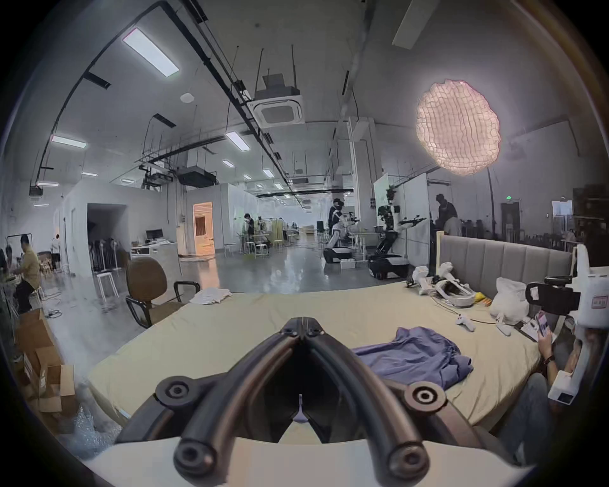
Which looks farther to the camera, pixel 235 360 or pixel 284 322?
pixel 284 322

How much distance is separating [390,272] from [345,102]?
456.6 cm

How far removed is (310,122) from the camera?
5949 millimetres

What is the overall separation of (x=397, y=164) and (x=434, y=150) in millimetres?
6720

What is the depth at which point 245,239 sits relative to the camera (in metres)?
6.849

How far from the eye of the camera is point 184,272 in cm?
413.5

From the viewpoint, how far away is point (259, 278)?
3.652 m

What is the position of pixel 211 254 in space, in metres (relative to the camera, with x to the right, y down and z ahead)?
(-3.758, 0.427, 6.642)

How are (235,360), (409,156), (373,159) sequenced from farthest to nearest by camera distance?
(409,156)
(373,159)
(235,360)

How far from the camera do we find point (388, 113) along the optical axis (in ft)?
16.675

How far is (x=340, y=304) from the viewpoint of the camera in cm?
103.8

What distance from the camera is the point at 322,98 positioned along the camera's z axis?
179.30 inches

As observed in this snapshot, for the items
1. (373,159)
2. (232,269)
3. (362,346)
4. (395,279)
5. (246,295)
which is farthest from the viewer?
(373,159)

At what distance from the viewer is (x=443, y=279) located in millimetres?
1053

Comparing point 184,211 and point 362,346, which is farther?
point 184,211

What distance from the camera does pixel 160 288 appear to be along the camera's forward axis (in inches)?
47.65

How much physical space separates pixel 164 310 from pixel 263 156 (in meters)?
7.409

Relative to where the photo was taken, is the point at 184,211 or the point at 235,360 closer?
the point at 235,360

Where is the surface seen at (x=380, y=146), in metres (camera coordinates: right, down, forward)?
(3.229, -4.180, 6.483)

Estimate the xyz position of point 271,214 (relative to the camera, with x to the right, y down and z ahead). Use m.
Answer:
(-1.478, -1.328, 7.787)

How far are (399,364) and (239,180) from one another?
8470 mm

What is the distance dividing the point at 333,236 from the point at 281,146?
563.2 centimetres

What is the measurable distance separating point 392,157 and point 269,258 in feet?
21.497
